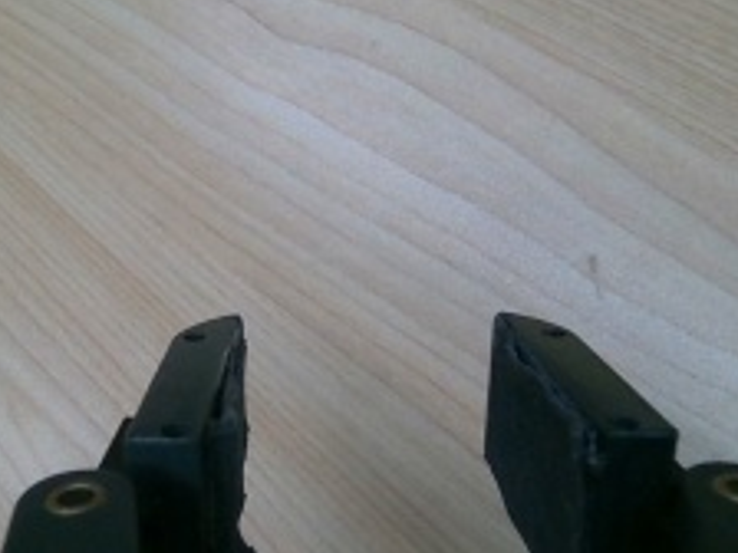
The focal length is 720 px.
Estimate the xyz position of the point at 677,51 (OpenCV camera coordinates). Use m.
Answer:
(0.070, -0.052, 0.174)

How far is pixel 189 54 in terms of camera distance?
18.5 centimetres

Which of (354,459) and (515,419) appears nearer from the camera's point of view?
(515,419)

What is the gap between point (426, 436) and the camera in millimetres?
146

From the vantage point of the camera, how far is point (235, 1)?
0.19 meters

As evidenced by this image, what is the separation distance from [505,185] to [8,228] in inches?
4.70

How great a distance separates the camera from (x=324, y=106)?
17.6 cm

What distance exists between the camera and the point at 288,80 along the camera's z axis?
0.18m

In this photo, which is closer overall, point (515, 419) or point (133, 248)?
point (515, 419)

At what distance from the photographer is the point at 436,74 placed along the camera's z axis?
17.7 centimetres

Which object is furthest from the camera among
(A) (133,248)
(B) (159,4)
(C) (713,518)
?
(B) (159,4)

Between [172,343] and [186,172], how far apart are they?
89 mm

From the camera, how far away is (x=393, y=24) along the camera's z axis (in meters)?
0.18

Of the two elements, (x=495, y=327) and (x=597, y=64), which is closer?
(x=495, y=327)

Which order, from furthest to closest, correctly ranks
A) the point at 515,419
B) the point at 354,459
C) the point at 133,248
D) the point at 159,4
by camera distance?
the point at 159,4
the point at 133,248
the point at 354,459
the point at 515,419

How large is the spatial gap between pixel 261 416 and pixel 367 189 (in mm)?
57

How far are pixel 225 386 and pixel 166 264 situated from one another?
0.09 meters

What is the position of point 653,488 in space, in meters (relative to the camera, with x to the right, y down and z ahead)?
(0.028, 0.021, 0.071)

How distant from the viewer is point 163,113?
0.18m

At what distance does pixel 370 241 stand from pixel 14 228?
8.8 cm

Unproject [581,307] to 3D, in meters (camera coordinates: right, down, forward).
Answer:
(0.044, 0.007, 0.153)

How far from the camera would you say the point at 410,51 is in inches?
7.08
